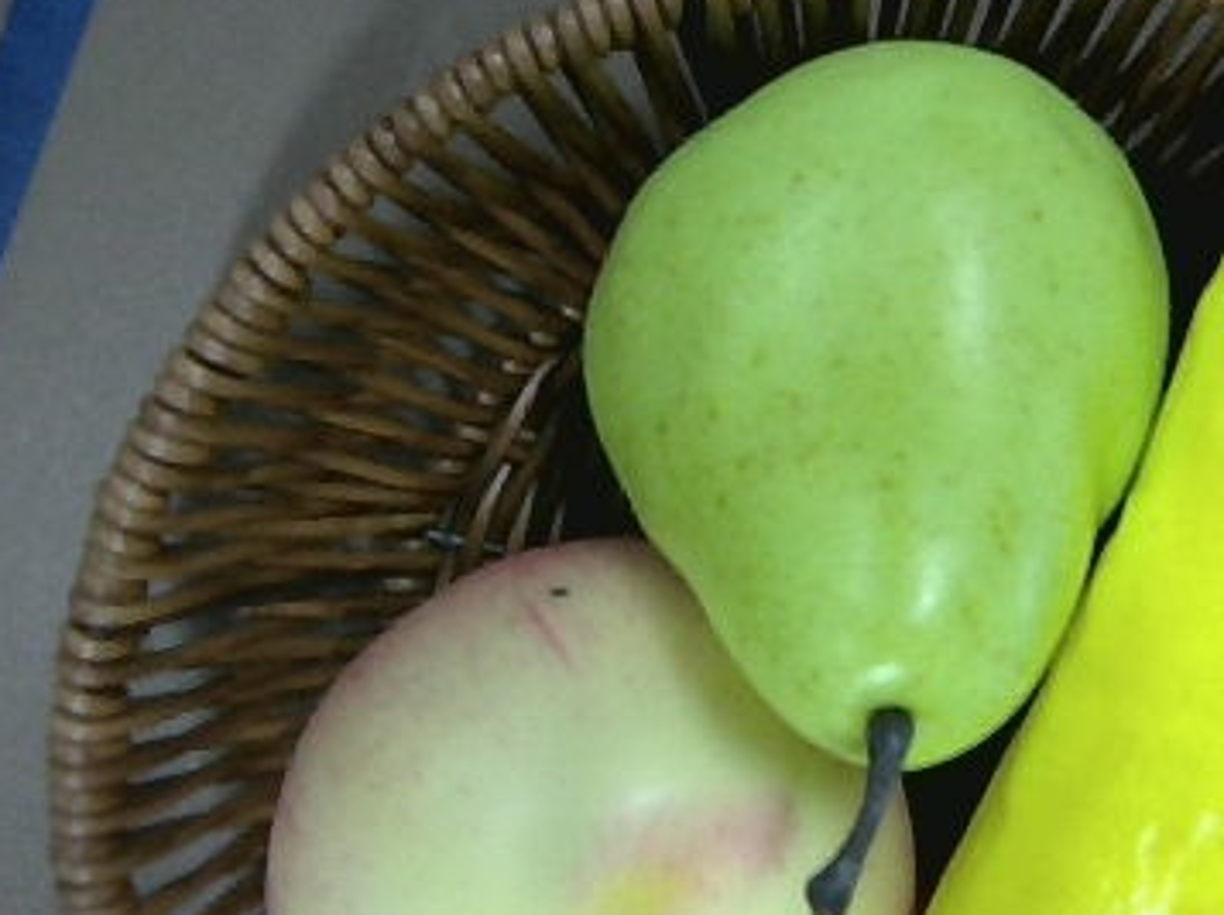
If a vertical crop line were drawn between the pale apple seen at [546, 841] and the green pear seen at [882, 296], which side, right or left, should you keep to retain the pale apple?
left

Hauling the pale apple over to the green pear, which side of the pale apple is the trailing side, left or right?
left

